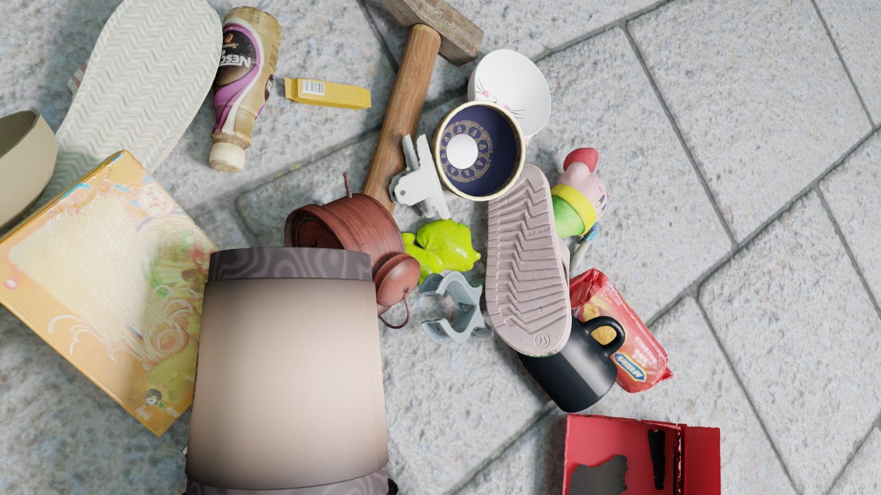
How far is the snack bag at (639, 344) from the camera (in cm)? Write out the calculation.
Opposite edges: (582, 273), (652, 386)
Actual span: about 16.9 cm
Apparent span = sqrt((652 - 582)^2 + (386 - 273)^2) = 133 px
Focal length: about 630 px
Distance from the camera = focal length * actual span / apparent span = 630 * 16.9 / 133 = 80.1 cm
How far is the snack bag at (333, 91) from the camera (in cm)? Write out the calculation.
Opposite edges: (284, 88), (370, 99)
Actual span: about 9.7 cm
Apparent span = sqrt((370 - 284)^2 + (99 - 88)^2) = 87 px
Distance from the camera = focal length * actual span / apparent span = 630 * 9.7 / 87 = 70.2 cm
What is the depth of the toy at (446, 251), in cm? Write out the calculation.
Opposite edges: (406, 252), (469, 229)
Actual span: about 7.8 cm
Apparent span = sqrt((469 - 406)^2 + (252 - 229)^2) = 67 px
Distance from the camera = focal length * actual span / apparent span = 630 * 7.8 / 67 = 73.3 cm
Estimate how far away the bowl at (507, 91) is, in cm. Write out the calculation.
Opposite edges: (476, 65), (549, 118)
Actual span: about 11.4 cm
Apparent span = sqrt((549 - 476)^2 + (118 - 65)^2) = 90 px
Distance from the camera = focal length * actual span / apparent span = 630 * 11.4 / 90 = 79.8 cm
